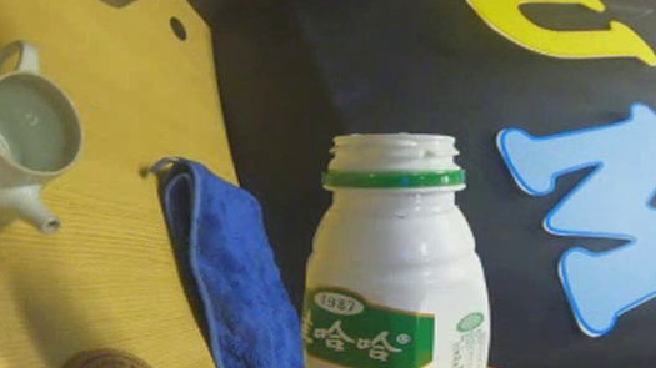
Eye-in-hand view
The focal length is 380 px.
Would you say the point at 477,220 lies more than 300 millimeters from where the camera is? Answer yes or no. Answer: yes
Is the point at 320,18 set back farther from the camera than the point at 465,297? Answer yes or no. Answer: yes
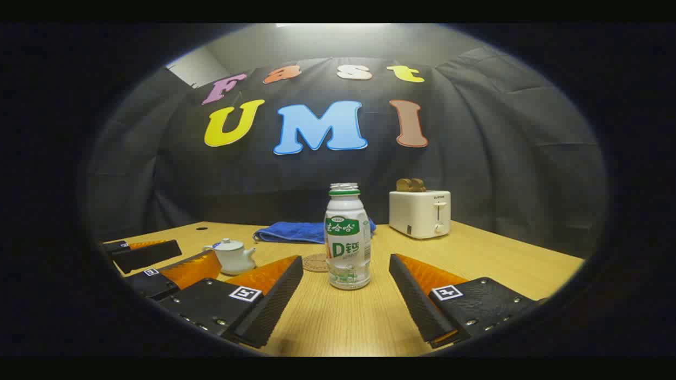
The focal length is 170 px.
Would you say the folded blue towel @ 297,233 lies more than 640 millimeters from where the camera is? Answer yes or no. Answer: no
Is the white toaster @ 420,213 set back farther from the camera than the point at 414,153? Answer yes or no. Answer: no
